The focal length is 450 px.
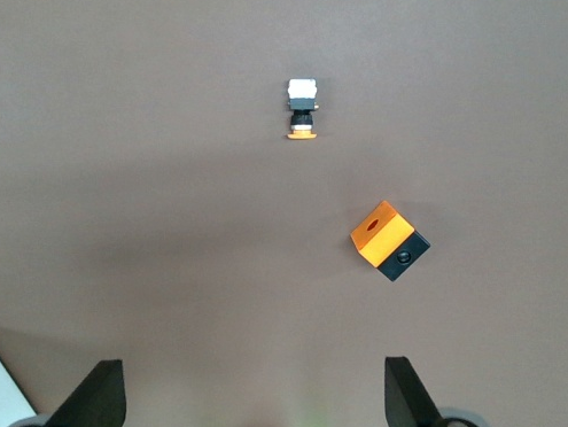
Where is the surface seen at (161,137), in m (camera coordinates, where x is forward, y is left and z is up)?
(0.605, 0.168, 0.104)

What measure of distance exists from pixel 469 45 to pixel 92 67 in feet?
1.632

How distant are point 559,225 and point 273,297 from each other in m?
0.433

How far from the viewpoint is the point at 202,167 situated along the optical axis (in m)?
0.617

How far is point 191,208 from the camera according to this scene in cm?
63.3

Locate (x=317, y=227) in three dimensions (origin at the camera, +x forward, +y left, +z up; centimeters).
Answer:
(64.3, -4.8, -2.1)

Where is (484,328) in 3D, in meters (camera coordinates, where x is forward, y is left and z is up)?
(0.690, -0.312, -0.179)

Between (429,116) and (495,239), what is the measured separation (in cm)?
20.9

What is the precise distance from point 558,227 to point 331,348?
0.382 meters

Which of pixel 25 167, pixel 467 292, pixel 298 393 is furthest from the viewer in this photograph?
pixel 298 393

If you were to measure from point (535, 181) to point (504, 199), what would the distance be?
0.159ft

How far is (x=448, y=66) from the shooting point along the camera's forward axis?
582mm

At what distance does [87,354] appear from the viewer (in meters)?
0.695

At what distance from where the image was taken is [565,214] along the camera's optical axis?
63.9 cm

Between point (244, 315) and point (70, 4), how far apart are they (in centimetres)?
48.9

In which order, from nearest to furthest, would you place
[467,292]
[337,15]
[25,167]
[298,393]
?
[337,15] < [25,167] < [467,292] < [298,393]

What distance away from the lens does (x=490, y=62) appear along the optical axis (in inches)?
22.88

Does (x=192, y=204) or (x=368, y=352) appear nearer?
(x=192, y=204)

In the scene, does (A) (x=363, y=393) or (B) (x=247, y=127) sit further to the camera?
(A) (x=363, y=393)

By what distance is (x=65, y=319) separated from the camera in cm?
67.9

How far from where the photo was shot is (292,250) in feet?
2.138

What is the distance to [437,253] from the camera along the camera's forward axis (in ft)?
2.147

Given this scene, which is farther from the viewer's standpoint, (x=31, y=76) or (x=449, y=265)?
(x=449, y=265)
